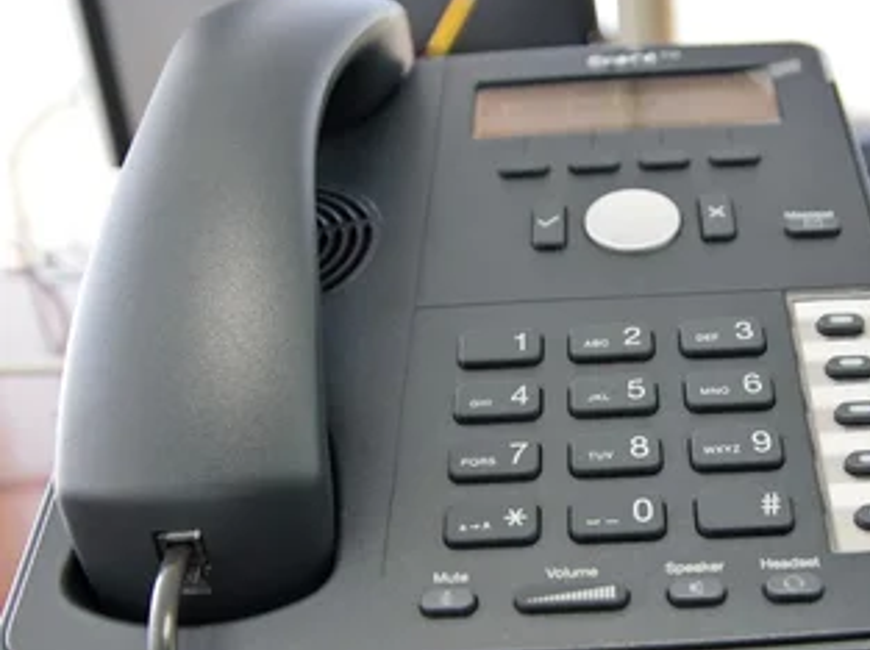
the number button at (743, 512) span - 2 cm.
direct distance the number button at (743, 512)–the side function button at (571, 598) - 4 cm.
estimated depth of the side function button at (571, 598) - 37 cm.
